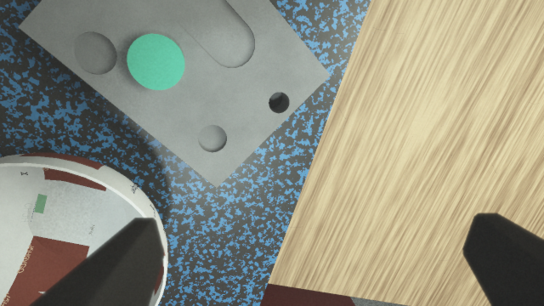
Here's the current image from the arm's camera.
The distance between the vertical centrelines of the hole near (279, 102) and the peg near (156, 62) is 103mm.
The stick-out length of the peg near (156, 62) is 7mm.
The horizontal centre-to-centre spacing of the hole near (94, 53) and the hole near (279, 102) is 147mm.
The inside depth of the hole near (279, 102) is 26mm.
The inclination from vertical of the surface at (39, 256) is 54 deg.
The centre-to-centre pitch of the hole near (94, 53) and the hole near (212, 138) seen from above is 108mm.
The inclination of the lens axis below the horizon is 68 deg.
